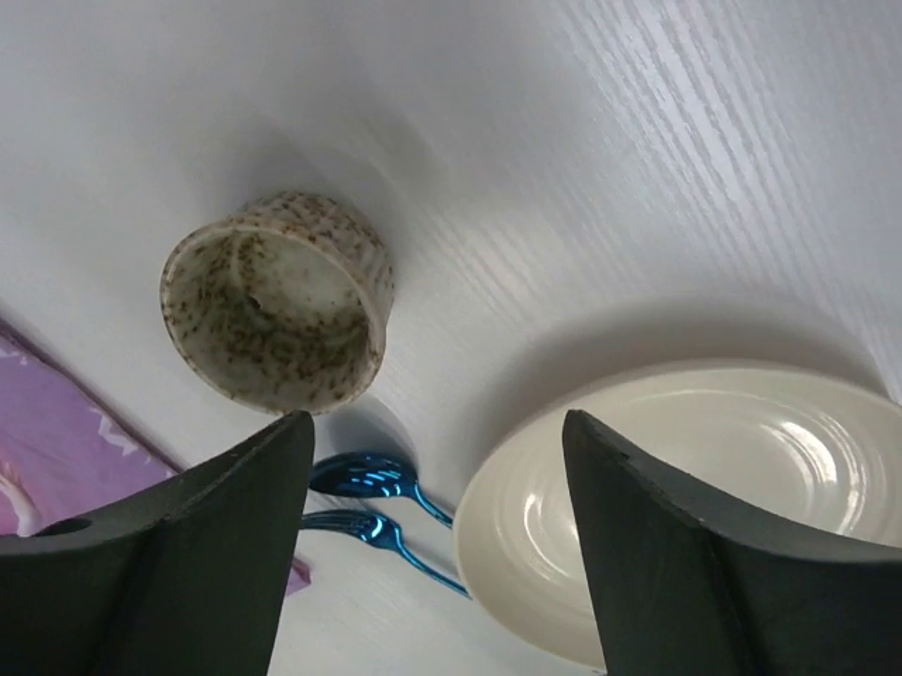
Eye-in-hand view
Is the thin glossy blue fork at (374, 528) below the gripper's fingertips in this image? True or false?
True.
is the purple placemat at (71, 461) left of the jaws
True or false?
true
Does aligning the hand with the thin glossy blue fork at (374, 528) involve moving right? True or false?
false
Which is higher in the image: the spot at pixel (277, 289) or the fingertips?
In the image, the spot at pixel (277, 289) appears higher than the fingertips.
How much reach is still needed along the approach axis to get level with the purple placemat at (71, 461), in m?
It's 0.051 metres.
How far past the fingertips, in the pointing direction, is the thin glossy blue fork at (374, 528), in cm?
Approximately 2.6 centimetres.
